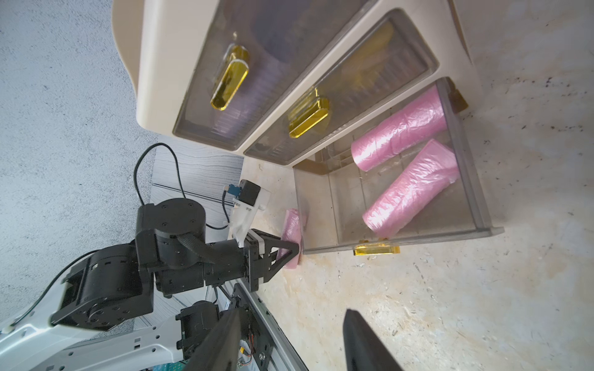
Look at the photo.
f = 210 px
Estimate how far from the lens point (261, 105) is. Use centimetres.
~17.6 cm.
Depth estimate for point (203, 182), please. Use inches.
~24.5 in.
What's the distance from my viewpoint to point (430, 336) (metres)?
~0.208 m.
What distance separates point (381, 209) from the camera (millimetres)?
~217 mm.
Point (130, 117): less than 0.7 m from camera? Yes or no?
Yes.
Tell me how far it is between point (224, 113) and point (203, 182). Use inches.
~19.3 in.
